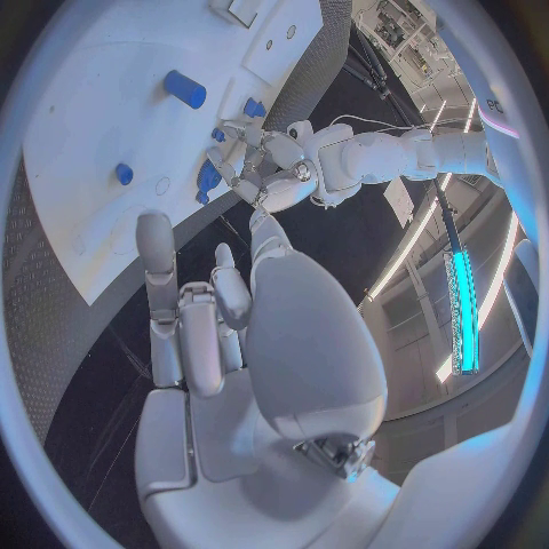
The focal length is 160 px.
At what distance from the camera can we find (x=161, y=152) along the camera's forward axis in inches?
5.07

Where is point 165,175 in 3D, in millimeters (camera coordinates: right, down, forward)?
(-133, -101, 157)

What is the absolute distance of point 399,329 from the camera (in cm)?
205.8

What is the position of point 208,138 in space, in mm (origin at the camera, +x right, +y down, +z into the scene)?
(-89, -160, 186)

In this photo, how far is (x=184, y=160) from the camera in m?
0.173

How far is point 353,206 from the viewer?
88.2cm

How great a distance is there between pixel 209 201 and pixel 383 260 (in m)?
1.162

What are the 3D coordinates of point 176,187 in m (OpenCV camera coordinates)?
(-0.137, -0.103, 0.192)

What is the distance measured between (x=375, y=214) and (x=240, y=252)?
0.938 metres

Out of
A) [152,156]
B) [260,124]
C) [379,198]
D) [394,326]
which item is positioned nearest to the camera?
[152,156]

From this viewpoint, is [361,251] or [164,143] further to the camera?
[361,251]

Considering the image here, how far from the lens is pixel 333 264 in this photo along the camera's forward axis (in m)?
1.026

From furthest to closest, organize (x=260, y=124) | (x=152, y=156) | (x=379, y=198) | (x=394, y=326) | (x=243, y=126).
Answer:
(x=394, y=326) > (x=379, y=198) > (x=260, y=124) > (x=243, y=126) > (x=152, y=156)

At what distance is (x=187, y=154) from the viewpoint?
16.9 centimetres

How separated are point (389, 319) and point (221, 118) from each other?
322.7 centimetres

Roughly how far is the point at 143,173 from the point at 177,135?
2.06 inches

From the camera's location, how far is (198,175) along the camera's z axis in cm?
22.3

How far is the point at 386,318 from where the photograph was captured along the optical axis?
7.720ft

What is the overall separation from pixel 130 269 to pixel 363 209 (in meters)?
1.136

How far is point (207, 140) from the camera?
0.186 meters

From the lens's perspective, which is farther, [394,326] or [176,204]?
[394,326]

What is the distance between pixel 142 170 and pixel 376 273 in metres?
1.282

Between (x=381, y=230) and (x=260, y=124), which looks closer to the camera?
(x=260, y=124)
